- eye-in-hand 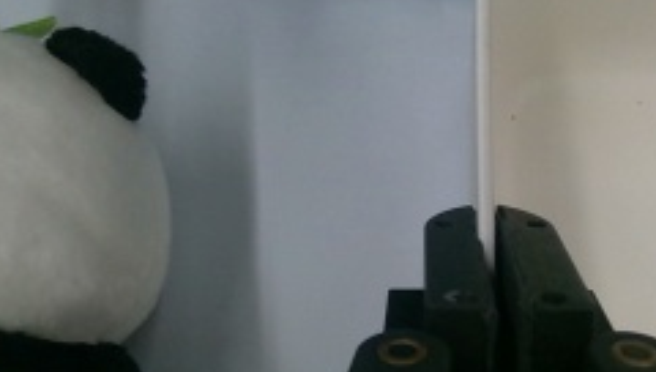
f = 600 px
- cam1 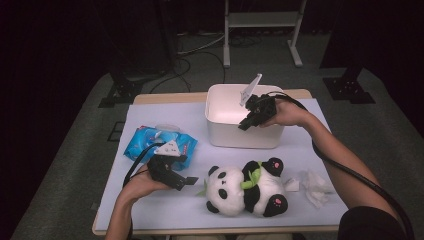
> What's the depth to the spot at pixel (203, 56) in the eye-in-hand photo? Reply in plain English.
Along the camera's viewing axis, the spot at pixel (203, 56) in the eye-in-hand photo is 10.9 in out.
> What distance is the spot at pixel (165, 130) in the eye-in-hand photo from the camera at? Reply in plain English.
Looking through the camera, the spot at pixel (165, 130) in the eye-in-hand photo is about 10.6 in away.
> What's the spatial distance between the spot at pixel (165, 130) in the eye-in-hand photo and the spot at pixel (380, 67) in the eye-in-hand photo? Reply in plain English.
The distance of the spot at pixel (165, 130) in the eye-in-hand photo from the spot at pixel (380, 67) in the eye-in-hand photo is about 3.8 in.
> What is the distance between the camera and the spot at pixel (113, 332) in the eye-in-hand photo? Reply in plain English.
The range from the camera to the spot at pixel (113, 332) in the eye-in-hand photo is 7.6 in.
